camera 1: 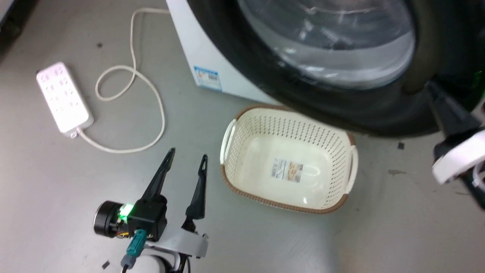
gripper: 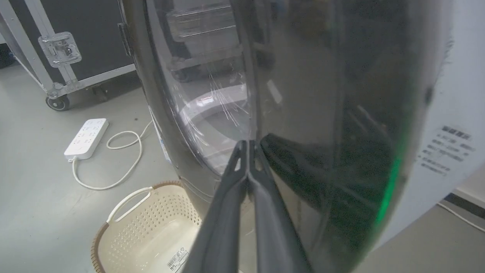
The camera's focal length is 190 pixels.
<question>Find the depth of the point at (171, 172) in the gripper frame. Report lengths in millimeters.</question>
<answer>713 mm.</answer>
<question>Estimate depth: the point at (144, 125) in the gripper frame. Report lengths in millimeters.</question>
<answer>930 mm.</answer>
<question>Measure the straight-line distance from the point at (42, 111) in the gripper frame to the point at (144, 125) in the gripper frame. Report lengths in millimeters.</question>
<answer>615 mm.</answer>
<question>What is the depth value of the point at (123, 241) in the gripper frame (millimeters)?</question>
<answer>456 mm.</answer>
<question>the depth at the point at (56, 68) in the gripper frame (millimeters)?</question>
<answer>788 mm.</answer>
